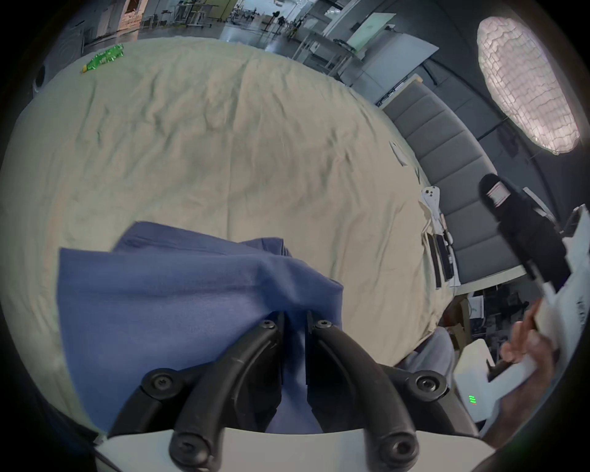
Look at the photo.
From the surface at column 180, row 227 to the surface at column 363, row 196 it is 29 cm.
The surface at column 190, row 116 and the surface at column 437, row 159 sit about 95 cm from each other.
The image puts the surface at column 363, row 196 at a depth of 30 cm.
The depth of the surface at column 437, row 159 is 61 cm.
Looking at the surface at column 180, row 227 and the surface at column 390, row 191, the one further back is the surface at column 390, row 191.
